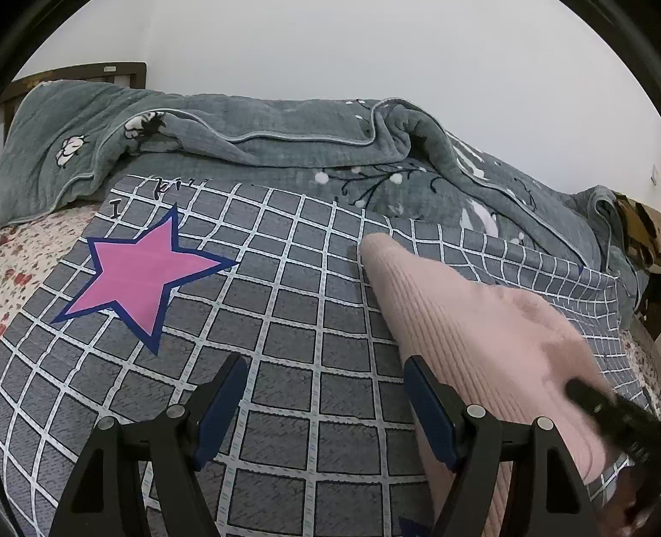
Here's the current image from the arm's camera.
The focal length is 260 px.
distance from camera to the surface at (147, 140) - 291 mm
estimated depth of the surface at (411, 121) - 348 mm
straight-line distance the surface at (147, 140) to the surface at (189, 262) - 251 mm
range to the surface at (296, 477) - 104 mm
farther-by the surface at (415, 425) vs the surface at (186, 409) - 78 mm
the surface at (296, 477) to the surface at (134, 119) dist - 445 mm
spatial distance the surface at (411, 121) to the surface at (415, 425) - 396 mm
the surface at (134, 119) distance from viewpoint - 251 mm
